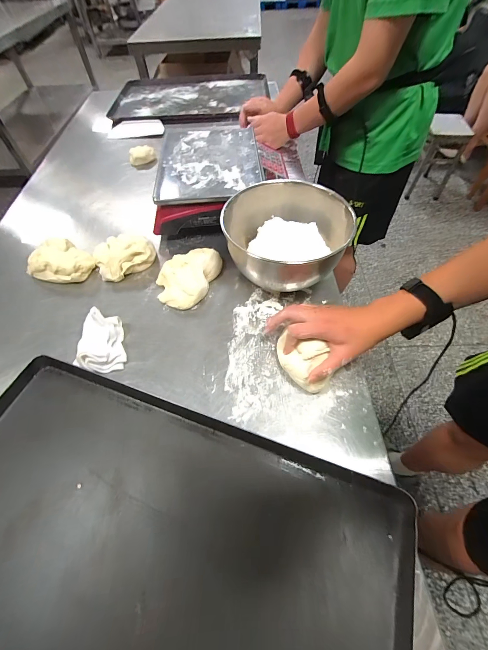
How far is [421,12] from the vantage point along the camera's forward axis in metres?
0.550

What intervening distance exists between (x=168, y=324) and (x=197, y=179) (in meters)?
0.310

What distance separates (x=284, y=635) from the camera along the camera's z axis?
0.316 m

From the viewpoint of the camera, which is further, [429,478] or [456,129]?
[456,129]

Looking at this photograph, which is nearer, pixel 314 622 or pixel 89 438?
pixel 314 622

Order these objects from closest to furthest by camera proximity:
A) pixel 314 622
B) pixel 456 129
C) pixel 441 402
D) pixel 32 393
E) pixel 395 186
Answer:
1. pixel 314 622
2. pixel 32 393
3. pixel 395 186
4. pixel 441 402
5. pixel 456 129

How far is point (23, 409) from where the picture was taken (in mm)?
435

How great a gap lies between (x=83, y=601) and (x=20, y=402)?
28.5 cm

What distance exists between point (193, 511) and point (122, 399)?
192mm

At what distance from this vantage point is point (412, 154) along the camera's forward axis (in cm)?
79.2

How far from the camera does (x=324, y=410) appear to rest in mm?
419

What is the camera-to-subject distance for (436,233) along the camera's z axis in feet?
5.538

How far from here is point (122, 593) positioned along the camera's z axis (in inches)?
12.43

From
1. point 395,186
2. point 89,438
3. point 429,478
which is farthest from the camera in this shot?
point 429,478

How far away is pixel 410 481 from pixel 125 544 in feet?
3.335

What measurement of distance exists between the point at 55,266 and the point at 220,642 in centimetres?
63.1

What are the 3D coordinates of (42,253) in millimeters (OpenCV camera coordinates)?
(-404, -143, 560)

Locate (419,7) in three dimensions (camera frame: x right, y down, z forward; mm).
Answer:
(337, -610, 537)

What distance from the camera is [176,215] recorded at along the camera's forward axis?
578 mm

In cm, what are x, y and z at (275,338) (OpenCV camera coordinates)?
(5.5, 2.3, 49.5)

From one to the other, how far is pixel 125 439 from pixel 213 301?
277mm

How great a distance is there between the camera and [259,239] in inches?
23.43

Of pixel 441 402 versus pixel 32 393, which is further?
pixel 441 402
